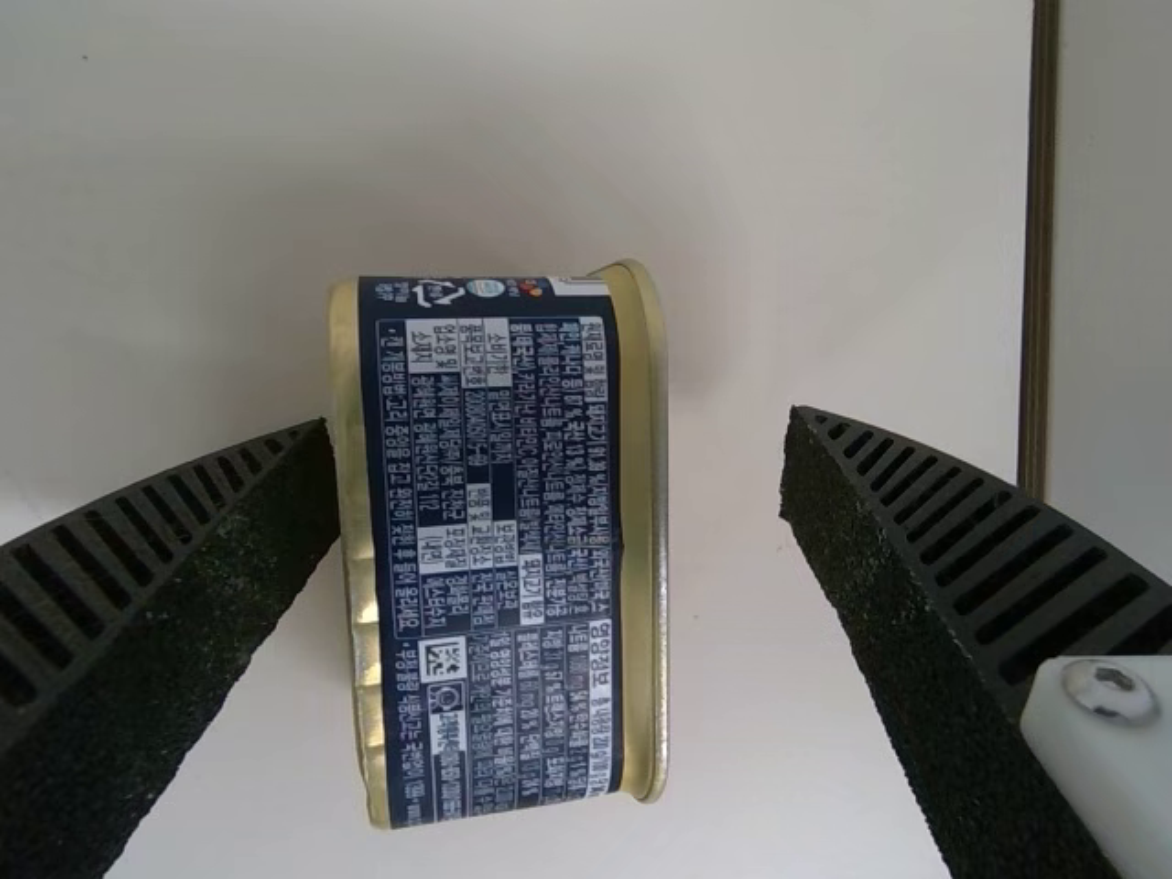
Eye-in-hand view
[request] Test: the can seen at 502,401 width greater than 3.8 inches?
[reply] no
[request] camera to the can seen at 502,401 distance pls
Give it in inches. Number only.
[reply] 4.3
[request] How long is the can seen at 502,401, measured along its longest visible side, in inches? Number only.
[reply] 3.5
